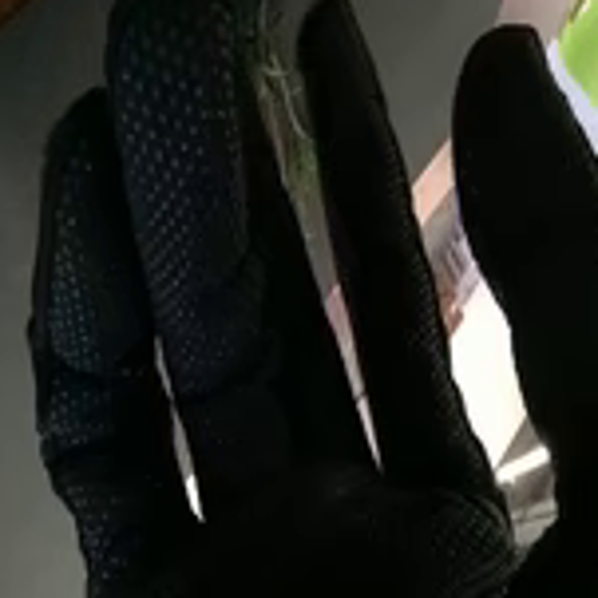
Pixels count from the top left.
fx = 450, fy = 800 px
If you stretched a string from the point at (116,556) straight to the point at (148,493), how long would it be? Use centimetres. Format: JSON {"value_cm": 0.9}
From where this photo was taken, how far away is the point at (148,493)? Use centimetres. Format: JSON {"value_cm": 10.0}
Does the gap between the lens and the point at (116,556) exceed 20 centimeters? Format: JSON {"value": false}
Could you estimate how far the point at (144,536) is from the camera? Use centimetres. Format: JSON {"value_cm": 9.9}
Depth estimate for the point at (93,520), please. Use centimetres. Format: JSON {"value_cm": 9.8}
